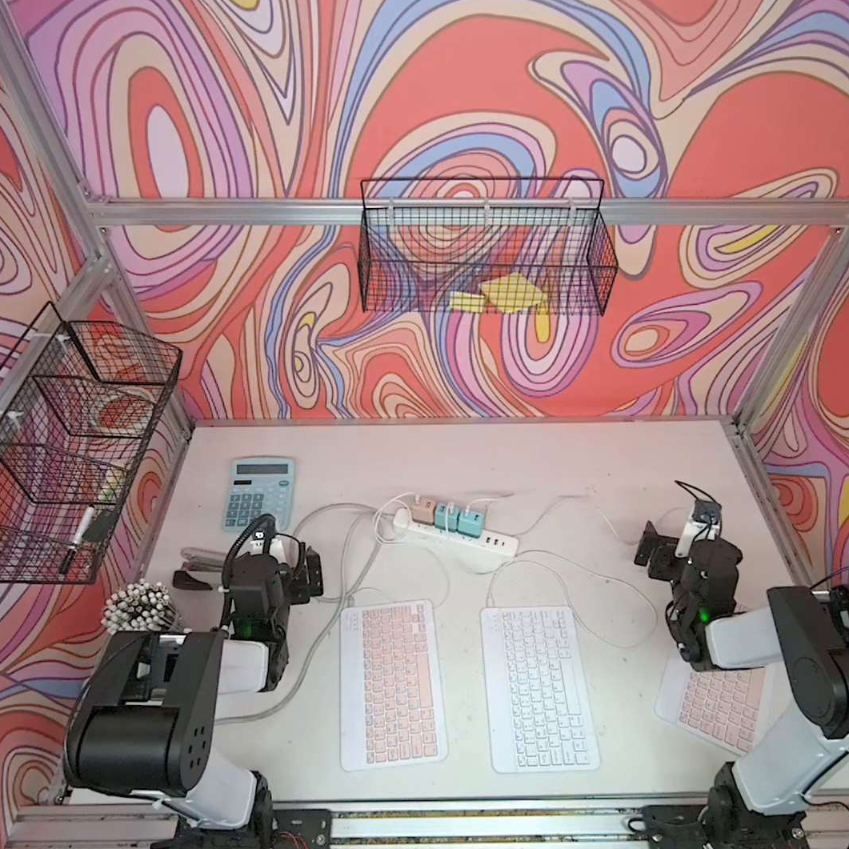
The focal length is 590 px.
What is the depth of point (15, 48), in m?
0.743
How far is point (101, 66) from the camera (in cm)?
77.8
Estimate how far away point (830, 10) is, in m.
0.744
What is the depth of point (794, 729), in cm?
55.9
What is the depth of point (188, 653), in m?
0.499
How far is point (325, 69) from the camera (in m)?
0.792
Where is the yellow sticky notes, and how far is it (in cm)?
(514, 291), 92.6 cm
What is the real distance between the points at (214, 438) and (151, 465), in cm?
13.6
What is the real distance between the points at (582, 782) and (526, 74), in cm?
97.2
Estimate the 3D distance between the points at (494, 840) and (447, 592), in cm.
36.4
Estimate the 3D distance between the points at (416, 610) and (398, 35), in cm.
81.6
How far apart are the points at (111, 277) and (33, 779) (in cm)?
76.0
